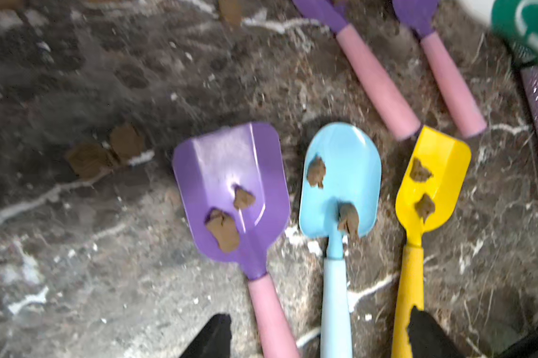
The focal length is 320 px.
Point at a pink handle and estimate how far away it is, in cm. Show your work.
Pixel: (400, 118)
Endpoints: (340, 31), (411, 135)
Apparent size = sqrt((411 - 340)^2 + (135 - 31)^2) = 126 px
Physical size ≈ 10.1 cm
Depth = focal length * physical size / apparent size = 320 * 10.1 / 126 = 25.7 cm
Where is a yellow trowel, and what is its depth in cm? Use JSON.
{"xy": [441, 158], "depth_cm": 29.8}
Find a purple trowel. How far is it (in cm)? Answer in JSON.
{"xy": [415, 3], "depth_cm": 31.1}
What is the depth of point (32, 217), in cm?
18.0
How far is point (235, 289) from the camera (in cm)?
22.5
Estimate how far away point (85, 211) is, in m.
0.191
